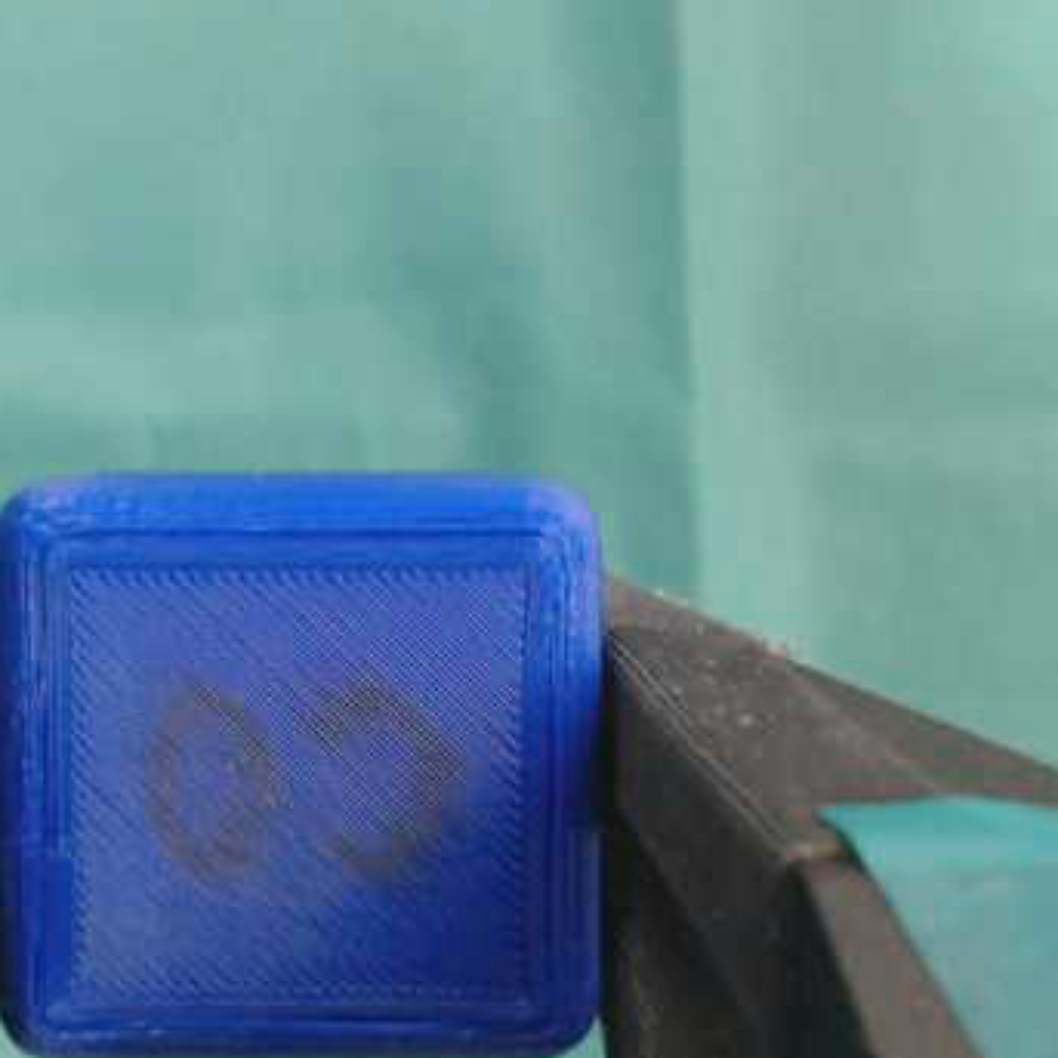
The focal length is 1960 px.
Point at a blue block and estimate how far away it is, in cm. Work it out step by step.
Position in the image: (297, 701)
Edges: (297, 476), (297, 1053)
Size in the image = 1053 - 476 = 577 px
Actual size: about 4.0 cm
Distance from the camera = focal length * actual size / size in the image = 1960 * 4.0 / 577 = 13.6 cm
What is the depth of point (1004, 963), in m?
0.090
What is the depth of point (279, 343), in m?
0.408
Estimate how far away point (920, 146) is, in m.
0.413
